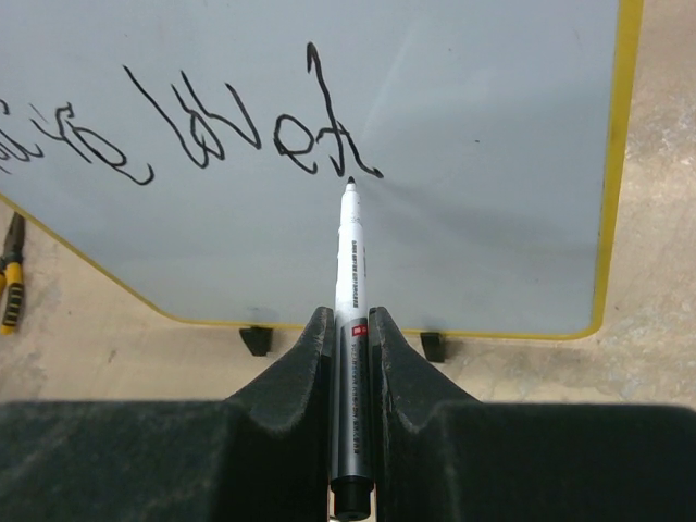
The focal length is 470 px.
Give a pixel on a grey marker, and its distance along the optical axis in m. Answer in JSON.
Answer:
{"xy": [350, 272], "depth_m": 0.158}

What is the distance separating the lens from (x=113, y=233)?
0.307 meters

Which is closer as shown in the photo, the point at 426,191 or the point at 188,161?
the point at 426,191

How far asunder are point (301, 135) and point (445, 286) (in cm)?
12.6

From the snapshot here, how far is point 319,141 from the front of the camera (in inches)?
7.75

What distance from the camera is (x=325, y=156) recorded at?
203 millimetres

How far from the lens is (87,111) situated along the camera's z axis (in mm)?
214

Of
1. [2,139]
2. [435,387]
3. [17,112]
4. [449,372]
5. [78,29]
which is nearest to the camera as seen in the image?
[435,387]

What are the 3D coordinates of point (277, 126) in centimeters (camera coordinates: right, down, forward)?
(-2.9, -5.5, 19.5)

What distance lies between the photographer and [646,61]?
13.14 inches

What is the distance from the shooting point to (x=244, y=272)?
312 millimetres

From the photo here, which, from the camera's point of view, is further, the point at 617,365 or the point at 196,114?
the point at 617,365

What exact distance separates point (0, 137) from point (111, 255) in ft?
0.357

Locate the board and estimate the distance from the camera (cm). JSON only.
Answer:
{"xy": [498, 216], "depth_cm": 21.1}

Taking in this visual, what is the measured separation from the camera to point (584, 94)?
0.150m

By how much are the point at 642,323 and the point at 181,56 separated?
302 millimetres

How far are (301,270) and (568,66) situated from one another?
18.9 centimetres

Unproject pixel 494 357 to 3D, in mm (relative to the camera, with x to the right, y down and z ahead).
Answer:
(103, 68, 328)

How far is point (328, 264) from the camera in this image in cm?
28.1
